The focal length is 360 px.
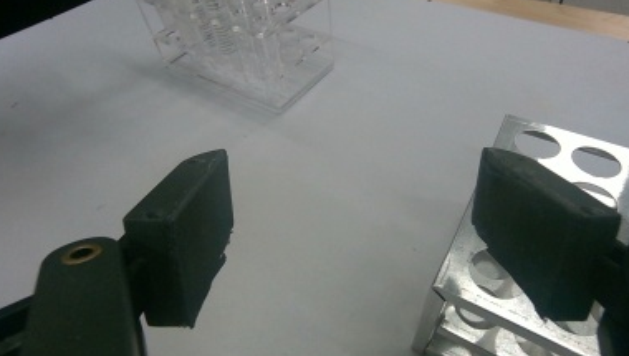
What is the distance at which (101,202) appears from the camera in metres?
0.256

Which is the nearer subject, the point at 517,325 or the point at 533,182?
the point at 533,182

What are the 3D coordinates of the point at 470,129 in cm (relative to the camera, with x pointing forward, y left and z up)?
(26.9, -11.9, 3.7)

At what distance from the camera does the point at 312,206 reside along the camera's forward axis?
9.36 inches

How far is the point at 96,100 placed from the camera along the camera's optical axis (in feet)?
1.112

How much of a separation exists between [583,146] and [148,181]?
0.265m

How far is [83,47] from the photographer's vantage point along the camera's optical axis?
408mm

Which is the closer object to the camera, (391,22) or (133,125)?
(133,125)

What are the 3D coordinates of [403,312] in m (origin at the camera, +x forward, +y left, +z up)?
(0.188, -0.047, -0.071)

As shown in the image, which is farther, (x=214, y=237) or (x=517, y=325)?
(x=517, y=325)

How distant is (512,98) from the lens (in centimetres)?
28.9

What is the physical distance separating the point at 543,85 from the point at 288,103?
21.6 cm

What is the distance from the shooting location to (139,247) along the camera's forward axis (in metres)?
0.071

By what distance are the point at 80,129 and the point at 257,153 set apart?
0.162 m

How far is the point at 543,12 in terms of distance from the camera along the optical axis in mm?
412

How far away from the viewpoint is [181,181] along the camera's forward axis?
0.275 ft

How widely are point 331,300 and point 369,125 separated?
0.143 metres
